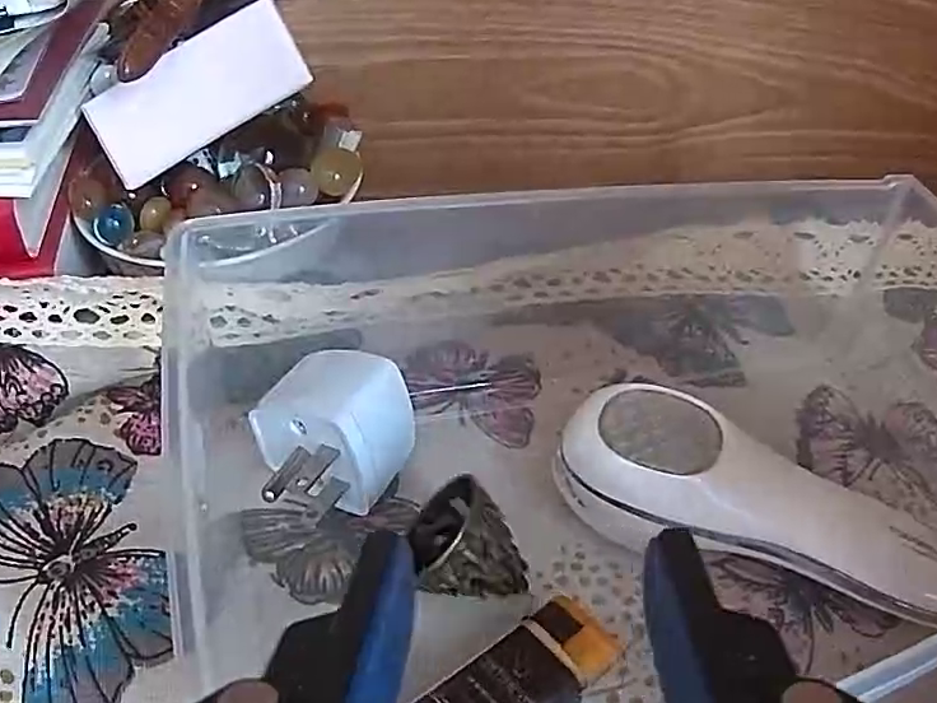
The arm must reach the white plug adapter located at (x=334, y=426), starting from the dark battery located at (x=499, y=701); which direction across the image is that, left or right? Left.
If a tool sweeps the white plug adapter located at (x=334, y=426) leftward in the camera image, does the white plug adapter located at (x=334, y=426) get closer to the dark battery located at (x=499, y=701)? No.
